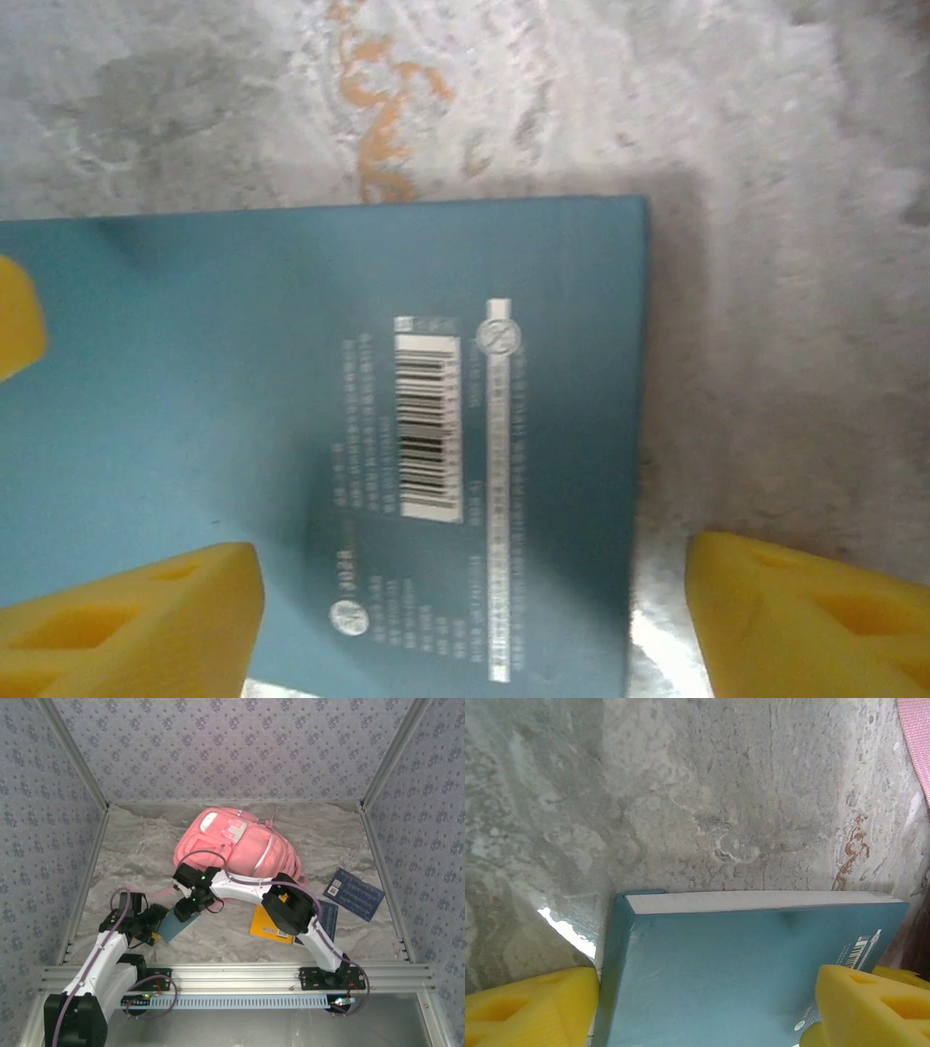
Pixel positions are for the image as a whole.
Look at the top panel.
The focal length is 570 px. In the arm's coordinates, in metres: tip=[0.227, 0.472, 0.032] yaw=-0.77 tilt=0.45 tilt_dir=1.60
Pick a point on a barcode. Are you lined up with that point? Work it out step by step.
Barcode: pixel (430, 422)
Spot straight below the gripper: (472, 564)
Offset right in the image ≈ -0.005 m
Offset up in the image ≈ 0.024 m
Image right, in the arm's axes = (cos(yaw), sin(yaw)) = (cos(-0.77), sin(-0.77)) = (0.718, -0.696)
Image up, in the arm's axes = (-sin(yaw), cos(yaw)) = (0.696, 0.718)
Move = offset right * image right + offset up * image up = -0.005 * (0.718, -0.696) + 0.024 * (0.696, 0.718) = (0.013, 0.021) m
New position = tip + move = (0.227, 0.472) + (0.013, 0.021) = (0.240, 0.493) m
Length of the move = sqrt(0.013^2 + 0.021^2) = 0.025 m
Lined up (within 0.02 m)? 0.025 >= 0.02, so no
